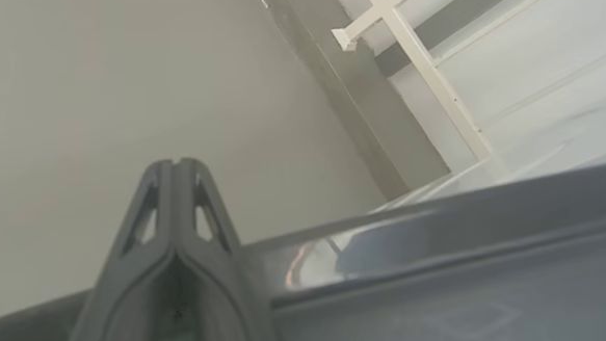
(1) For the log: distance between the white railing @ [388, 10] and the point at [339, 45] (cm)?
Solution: 13.4 centimetres
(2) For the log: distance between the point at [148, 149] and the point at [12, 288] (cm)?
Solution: 29.2 centimetres
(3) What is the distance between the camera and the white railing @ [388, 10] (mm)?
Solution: 1079 millimetres
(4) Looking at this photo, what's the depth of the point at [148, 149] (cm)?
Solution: 78.5 centimetres
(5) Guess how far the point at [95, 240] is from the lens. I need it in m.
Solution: 0.670 metres
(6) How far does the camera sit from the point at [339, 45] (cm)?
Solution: 115.8 centimetres
